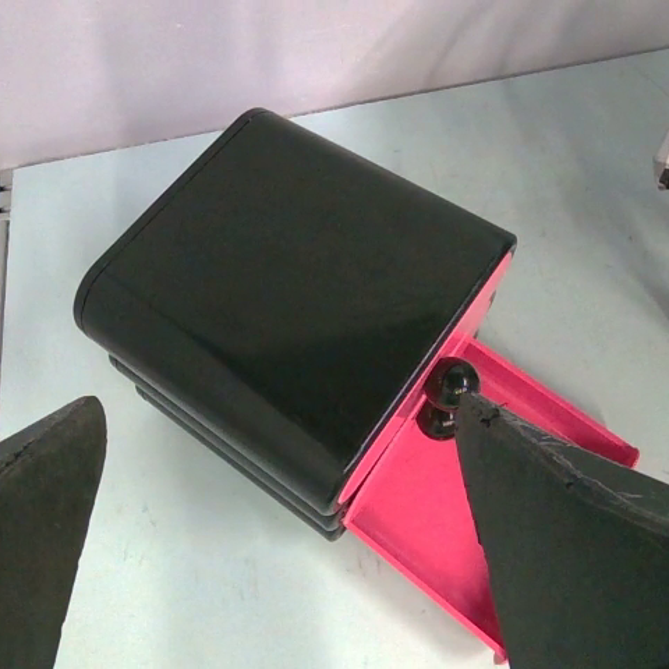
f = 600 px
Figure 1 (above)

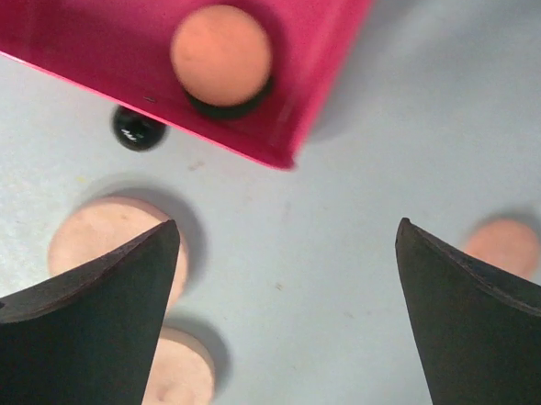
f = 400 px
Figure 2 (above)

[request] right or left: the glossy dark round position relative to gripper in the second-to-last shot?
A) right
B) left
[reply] A
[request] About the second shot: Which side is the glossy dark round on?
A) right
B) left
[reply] B
